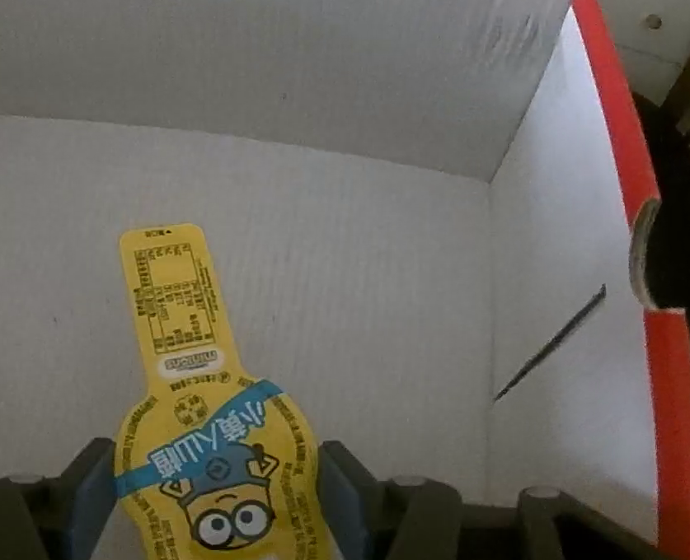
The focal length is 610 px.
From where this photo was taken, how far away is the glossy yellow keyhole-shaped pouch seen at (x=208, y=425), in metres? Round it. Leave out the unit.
0.14
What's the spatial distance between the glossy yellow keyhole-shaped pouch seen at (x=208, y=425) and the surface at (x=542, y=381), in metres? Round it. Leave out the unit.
0.10
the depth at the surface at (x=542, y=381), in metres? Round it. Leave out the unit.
0.17
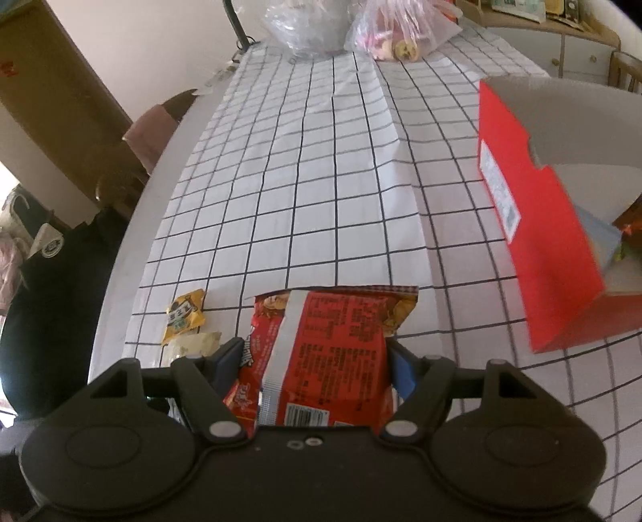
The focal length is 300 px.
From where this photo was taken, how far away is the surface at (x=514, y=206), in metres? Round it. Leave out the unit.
0.19
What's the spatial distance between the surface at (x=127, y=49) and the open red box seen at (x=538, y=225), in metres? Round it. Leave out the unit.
1.26
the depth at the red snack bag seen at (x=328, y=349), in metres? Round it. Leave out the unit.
0.12
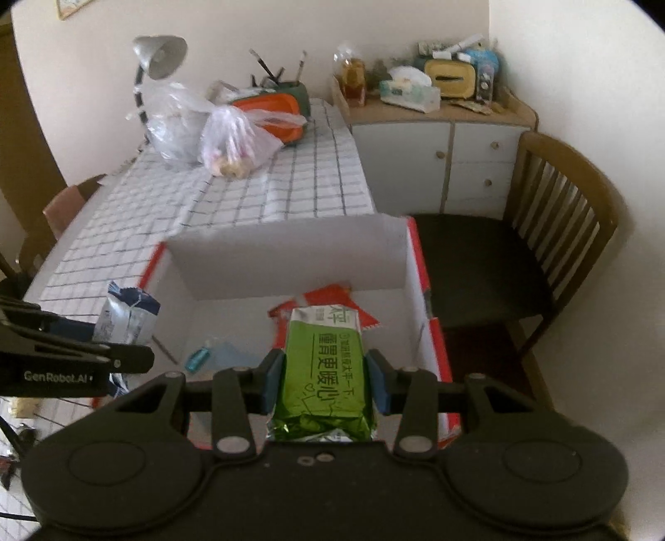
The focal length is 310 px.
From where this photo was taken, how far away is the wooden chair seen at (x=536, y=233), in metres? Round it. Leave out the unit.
0.78
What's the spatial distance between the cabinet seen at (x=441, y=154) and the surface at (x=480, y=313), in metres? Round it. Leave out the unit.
0.45
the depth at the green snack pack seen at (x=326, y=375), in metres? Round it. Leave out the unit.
0.12
